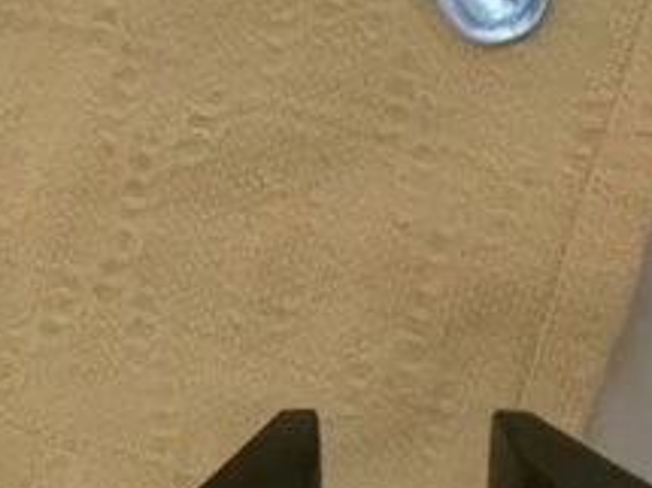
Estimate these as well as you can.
Distance of the spot at (207, 140) from the lens? A rough figure will do. -> 21 centimetres
Let me know the depth of the spot at (341, 322). A rough figure will do. -> 20 centimetres
Looking at this photo, what's the depth of the spot at (247, 307)? A rough figure will do. -> 21 centimetres
What is the true 3D distance from the spot at (247, 307) to the spot at (165, 10)? A rough figure will do. -> 7 centimetres
